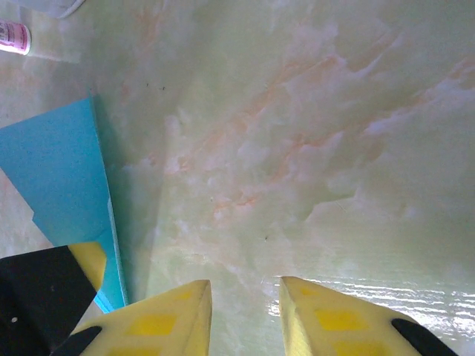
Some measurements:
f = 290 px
**If the hand keeps moving straight where it points, how far until the fingertips are level with the plane at [59, 178]? Give it in inches.**
5.1 inches

**Does the plane at [59, 178] appear on the left or right relative to the tool tip?**
left

